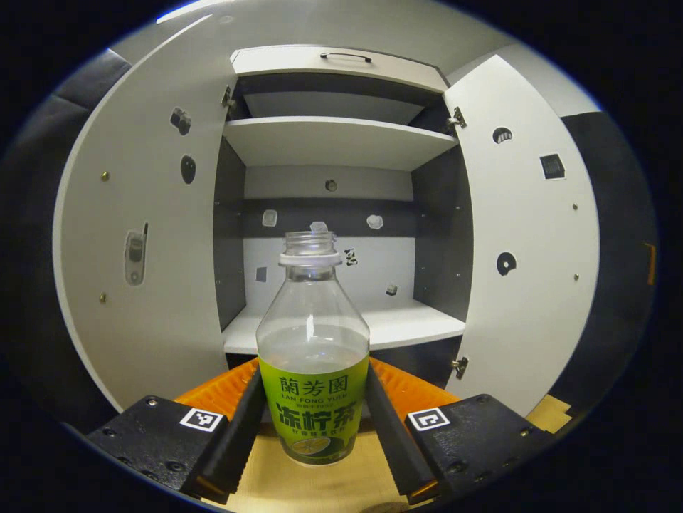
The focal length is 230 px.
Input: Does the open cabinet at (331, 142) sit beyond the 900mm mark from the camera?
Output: No.
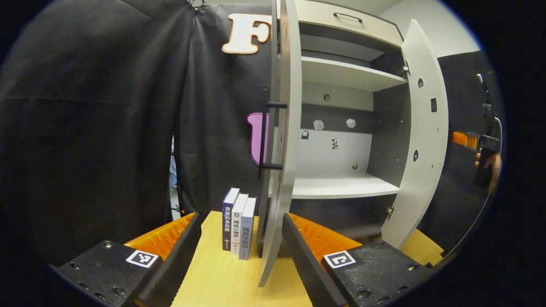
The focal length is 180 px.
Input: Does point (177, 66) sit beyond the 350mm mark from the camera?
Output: Yes.
